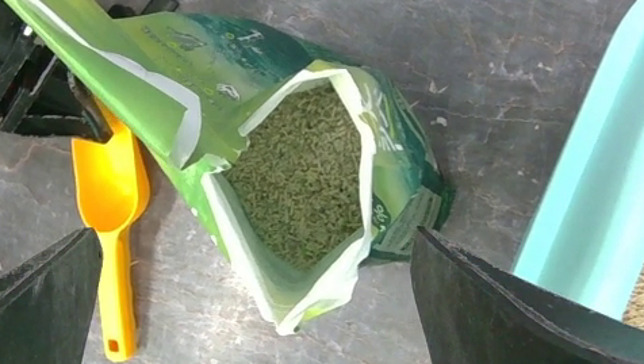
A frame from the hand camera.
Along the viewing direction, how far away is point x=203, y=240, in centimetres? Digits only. 48.0
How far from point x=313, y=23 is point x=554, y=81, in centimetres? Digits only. 18.0
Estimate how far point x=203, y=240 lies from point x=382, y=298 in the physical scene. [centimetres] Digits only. 15.3
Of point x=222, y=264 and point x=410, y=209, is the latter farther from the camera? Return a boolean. false
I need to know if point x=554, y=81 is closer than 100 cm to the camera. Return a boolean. true
